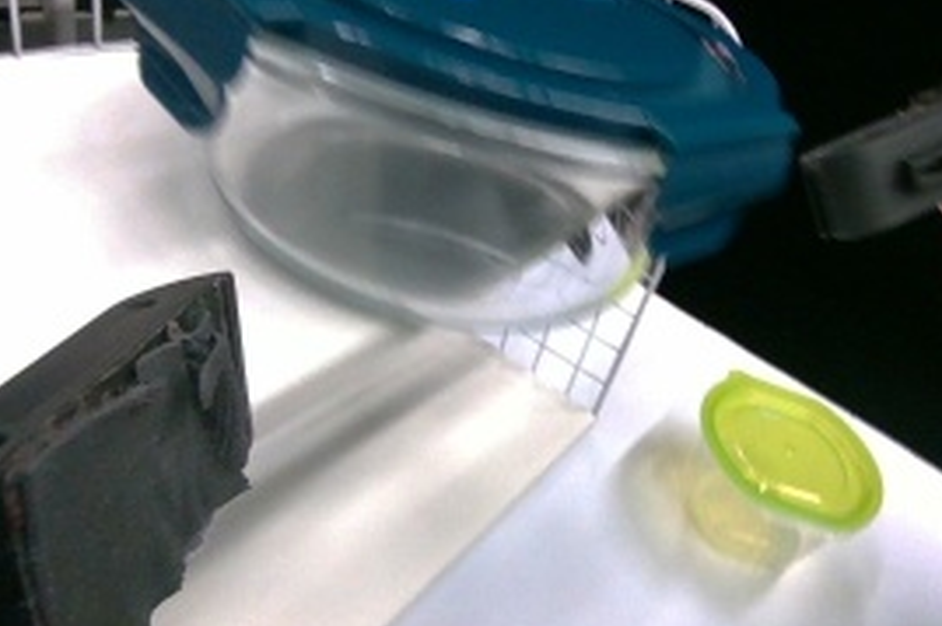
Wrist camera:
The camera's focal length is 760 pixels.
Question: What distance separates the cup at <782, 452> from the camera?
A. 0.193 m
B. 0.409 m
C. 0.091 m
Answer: B.

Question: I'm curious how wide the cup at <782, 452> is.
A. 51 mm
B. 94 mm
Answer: B.

